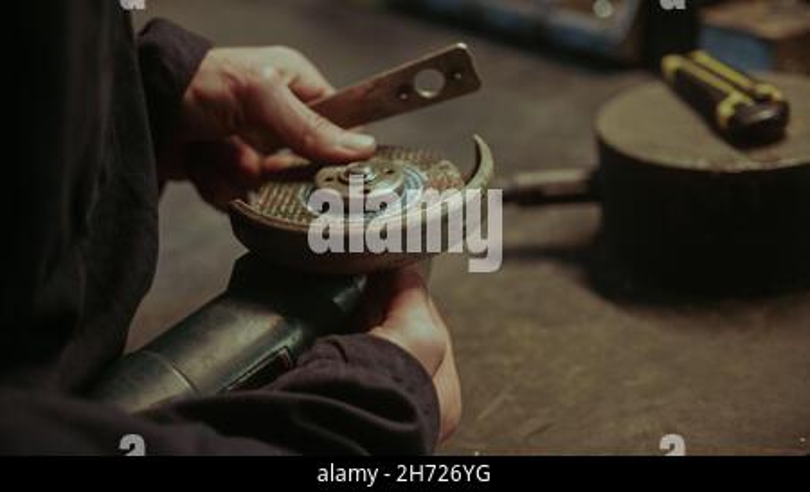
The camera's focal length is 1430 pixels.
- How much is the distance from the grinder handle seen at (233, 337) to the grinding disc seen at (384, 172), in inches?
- roughly 4.7 inches
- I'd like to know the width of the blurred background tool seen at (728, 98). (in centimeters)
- roughly 3.7 centimeters
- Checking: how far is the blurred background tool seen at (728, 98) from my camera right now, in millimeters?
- roughly 887 millimeters
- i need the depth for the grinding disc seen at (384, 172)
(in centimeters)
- roughly 73.8 centimeters
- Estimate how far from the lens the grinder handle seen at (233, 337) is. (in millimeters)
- roughly 686 millimeters
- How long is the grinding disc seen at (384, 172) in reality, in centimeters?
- roughly 13.3 centimeters
